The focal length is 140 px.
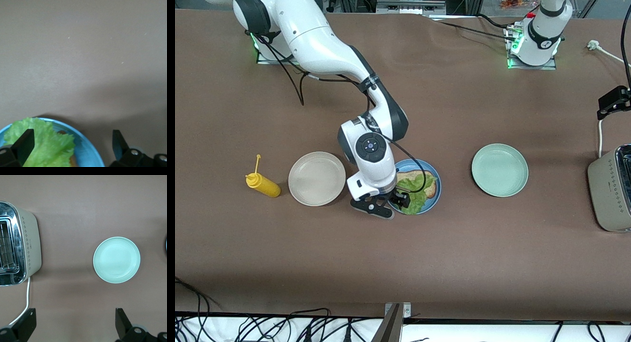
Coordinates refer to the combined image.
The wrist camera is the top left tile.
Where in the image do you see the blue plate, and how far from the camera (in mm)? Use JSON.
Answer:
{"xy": [88, 153], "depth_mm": 200}

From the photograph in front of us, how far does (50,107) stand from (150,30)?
198mm

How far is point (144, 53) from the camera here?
0.675 ft

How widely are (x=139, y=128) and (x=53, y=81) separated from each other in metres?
0.154

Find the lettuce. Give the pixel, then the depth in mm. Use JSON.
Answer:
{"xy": [46, 146], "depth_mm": 181}

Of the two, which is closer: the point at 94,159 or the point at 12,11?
the point at 94,159

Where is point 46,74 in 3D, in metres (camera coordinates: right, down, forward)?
(-0.061, -0.015, 0.222)

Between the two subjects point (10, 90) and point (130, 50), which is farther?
point (10, 90)

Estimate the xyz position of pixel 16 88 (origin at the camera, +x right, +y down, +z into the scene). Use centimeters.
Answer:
(-11.3, 0.9, 22.8)

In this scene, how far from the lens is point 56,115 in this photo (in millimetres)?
220

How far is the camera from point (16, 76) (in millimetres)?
228

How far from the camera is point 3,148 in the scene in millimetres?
110

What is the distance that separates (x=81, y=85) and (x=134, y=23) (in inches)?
4.99

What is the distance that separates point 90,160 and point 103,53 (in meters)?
0.166

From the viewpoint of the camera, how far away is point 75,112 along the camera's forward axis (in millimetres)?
217

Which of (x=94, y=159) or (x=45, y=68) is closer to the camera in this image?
(x=94, y=159)

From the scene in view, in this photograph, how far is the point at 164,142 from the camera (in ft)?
0.663

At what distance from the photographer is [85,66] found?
0.706ft

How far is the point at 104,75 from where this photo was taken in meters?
0.212
